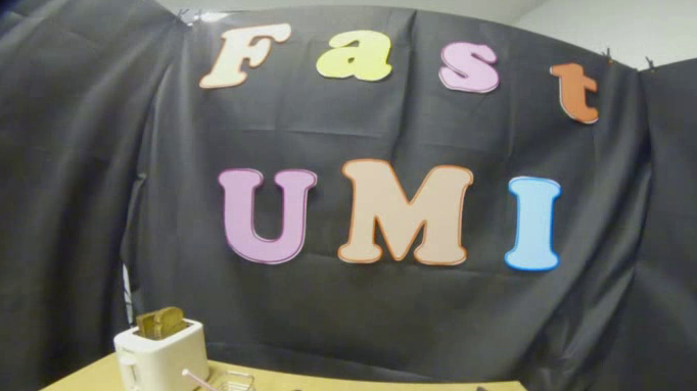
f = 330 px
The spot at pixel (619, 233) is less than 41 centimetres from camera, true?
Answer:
no
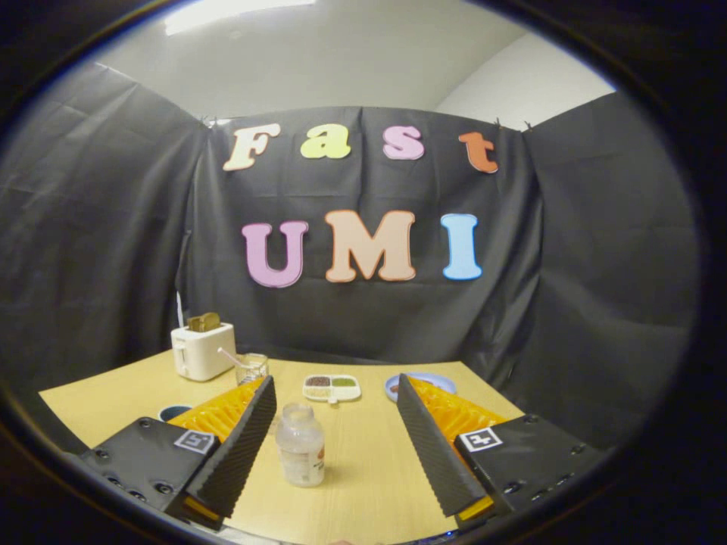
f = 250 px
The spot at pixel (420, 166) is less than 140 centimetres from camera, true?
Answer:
yes
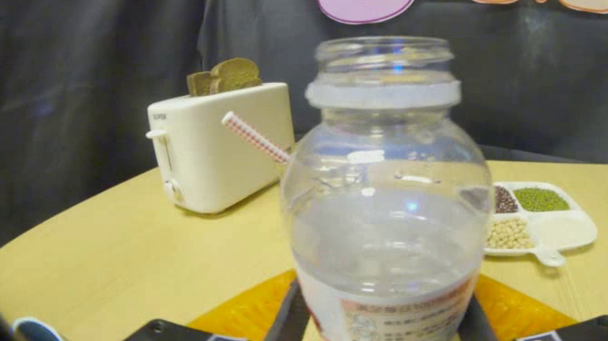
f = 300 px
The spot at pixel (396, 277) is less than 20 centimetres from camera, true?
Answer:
yes
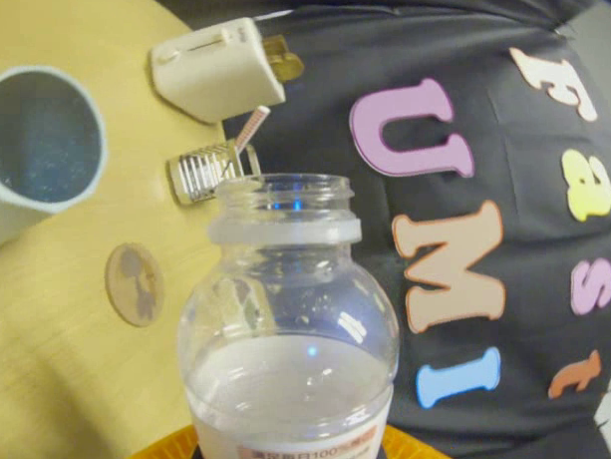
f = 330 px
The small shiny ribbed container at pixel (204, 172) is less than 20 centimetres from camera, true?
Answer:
no
